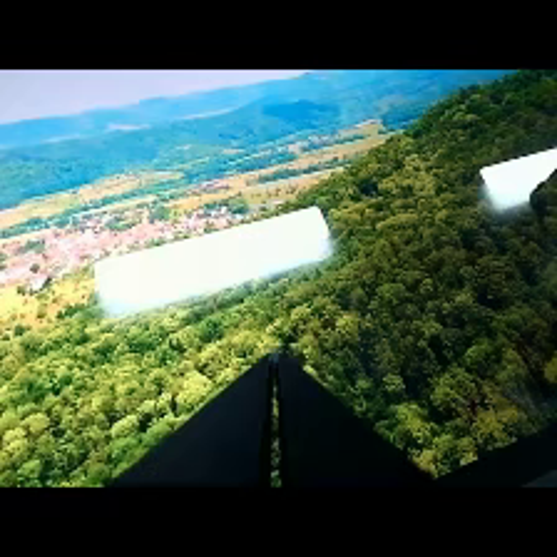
> Depth reading at pixel (230, 95), in centimetres? No need to be exact.
52 cm.
> What distance separates pixel (172, 155) from the camera, in centimetres? No need to be exact.
49 cm.
> What distance is there between pixel (73, 172) and pixel (31, 175), in centimetres? No need to be exact.
3 cm.
